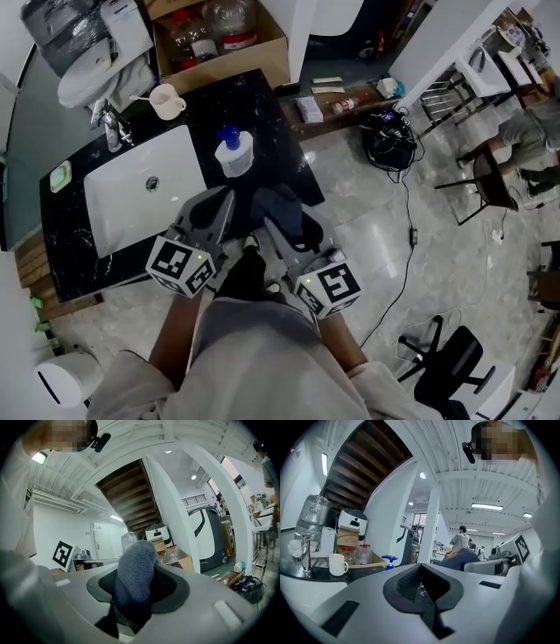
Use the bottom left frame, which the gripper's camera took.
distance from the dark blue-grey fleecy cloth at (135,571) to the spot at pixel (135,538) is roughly 1.7 m
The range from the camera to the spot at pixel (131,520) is 2.4 m.
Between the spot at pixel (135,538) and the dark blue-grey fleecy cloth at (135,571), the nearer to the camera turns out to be the dark blue-grey fleecy cloth at (135,571).
